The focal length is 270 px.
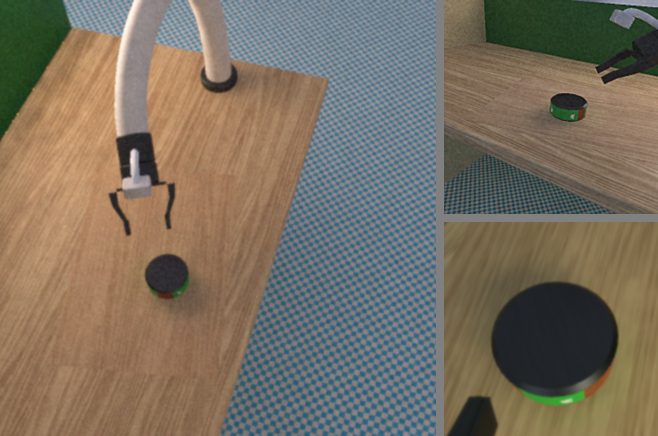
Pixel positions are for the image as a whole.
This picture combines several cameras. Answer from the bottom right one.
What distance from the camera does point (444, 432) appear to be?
196 mm

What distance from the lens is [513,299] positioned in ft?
0.647

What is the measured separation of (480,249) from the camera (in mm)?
268

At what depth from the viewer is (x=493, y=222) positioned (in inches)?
11.08

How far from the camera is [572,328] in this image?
0.181 meters

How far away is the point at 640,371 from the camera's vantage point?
19.7 cm

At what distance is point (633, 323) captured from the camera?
21.6cm

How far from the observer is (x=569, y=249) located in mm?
257
